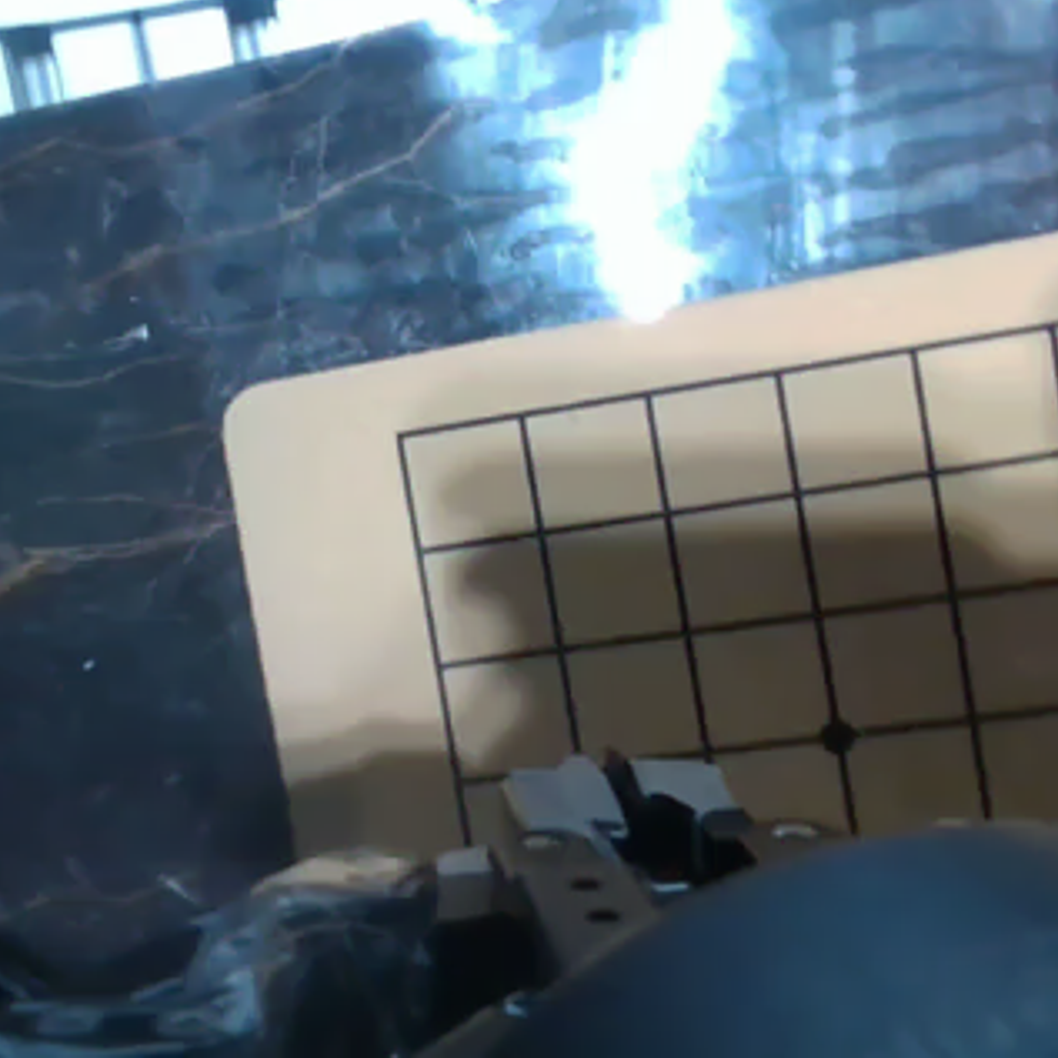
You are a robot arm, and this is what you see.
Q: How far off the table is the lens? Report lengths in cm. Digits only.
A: 26.2
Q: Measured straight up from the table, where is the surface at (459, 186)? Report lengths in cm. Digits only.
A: 0.0
